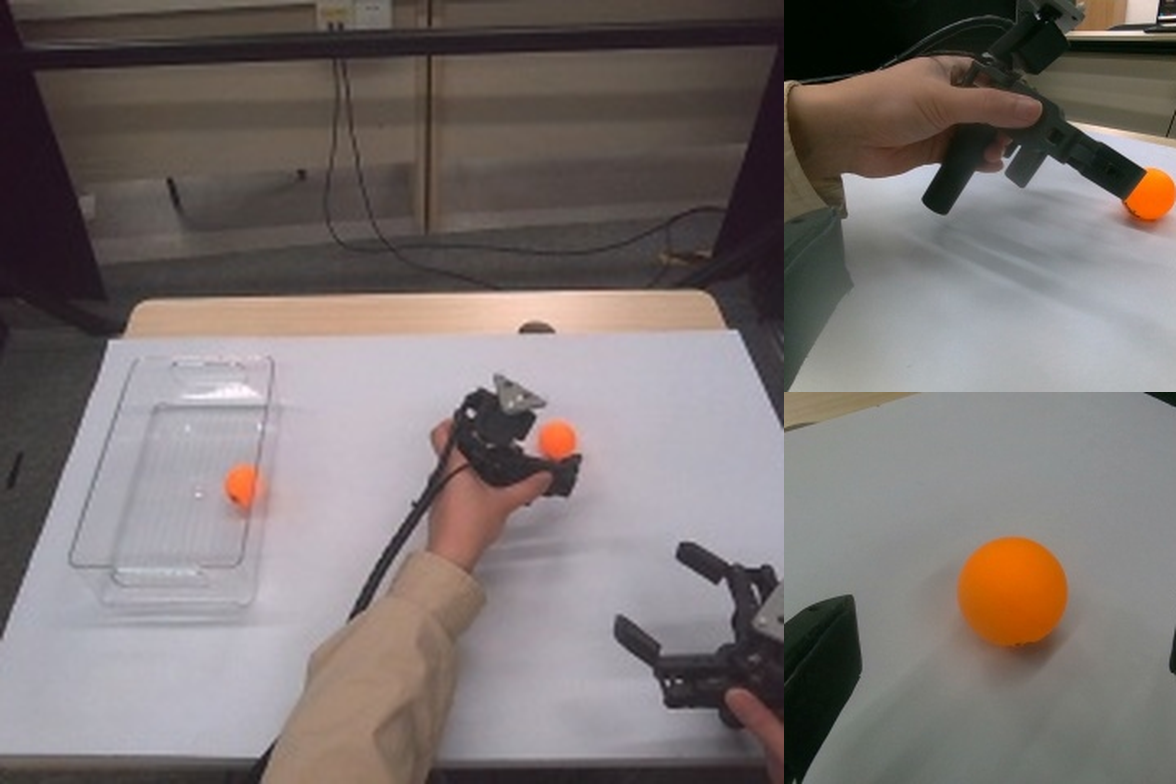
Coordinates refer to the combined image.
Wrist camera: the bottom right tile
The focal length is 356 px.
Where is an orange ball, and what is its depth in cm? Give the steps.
Position in the image: (1013, 590)
Edge pixels: (957, 591), (1067, 591)
Size in the image = 1067 - 957 = 110 px
Physical size: about 3.8 cm
Depth = focal length * physical size / size in the image = 356 * 3.8 / 110 = 12.3 cm
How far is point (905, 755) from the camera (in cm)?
11.3
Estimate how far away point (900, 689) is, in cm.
12.6
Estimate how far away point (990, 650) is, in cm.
13.9
